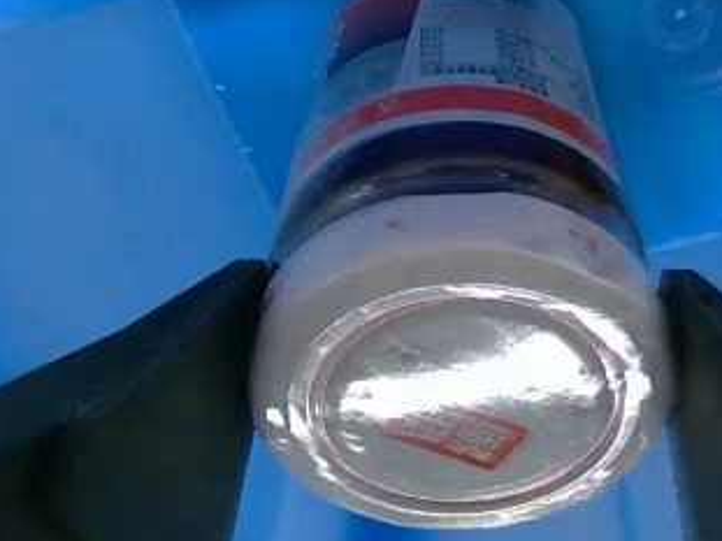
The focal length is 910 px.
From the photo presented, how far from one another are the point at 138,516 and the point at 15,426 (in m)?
0.016

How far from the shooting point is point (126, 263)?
0.586 ft

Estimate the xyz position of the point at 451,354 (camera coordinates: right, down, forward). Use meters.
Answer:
(0.011, 0.010, 0.111)

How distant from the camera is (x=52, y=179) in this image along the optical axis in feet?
0.520

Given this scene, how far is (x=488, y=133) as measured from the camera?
0.124 meters

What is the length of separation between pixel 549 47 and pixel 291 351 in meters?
0.077

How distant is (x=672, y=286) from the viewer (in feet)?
0.394

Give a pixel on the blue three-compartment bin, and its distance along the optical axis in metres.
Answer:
[47,203], 0.157 metres

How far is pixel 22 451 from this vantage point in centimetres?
7.5

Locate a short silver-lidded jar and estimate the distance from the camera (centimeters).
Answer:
(449, 117), 12.7 centimeters

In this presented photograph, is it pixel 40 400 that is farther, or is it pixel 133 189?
pixel 133 189

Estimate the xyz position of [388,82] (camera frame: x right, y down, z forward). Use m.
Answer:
(0.004, -0.029, 0.139)

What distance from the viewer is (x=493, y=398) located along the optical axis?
0.375 feet

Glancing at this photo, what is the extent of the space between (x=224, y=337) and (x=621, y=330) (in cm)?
4.6

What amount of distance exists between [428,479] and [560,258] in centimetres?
3.6

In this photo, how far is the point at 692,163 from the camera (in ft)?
0.725

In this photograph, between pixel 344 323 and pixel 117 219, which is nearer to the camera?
pixel 344 323

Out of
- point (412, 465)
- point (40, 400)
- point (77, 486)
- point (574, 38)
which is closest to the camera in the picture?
point (77, 486)

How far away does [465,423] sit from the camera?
117 millimetres
